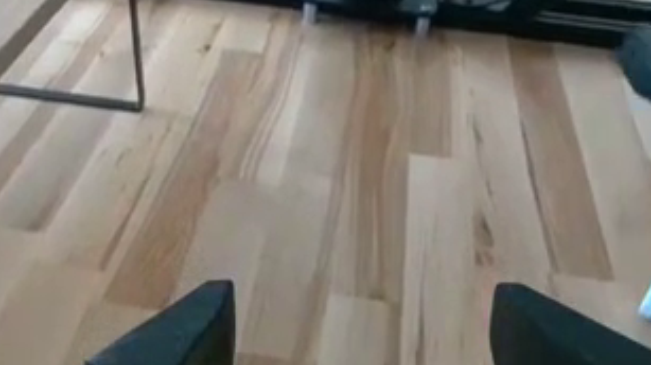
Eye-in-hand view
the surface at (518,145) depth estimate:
53.6cm
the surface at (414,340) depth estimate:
38.6cm
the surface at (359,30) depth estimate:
65.8cm
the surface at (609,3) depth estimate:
69.5cm
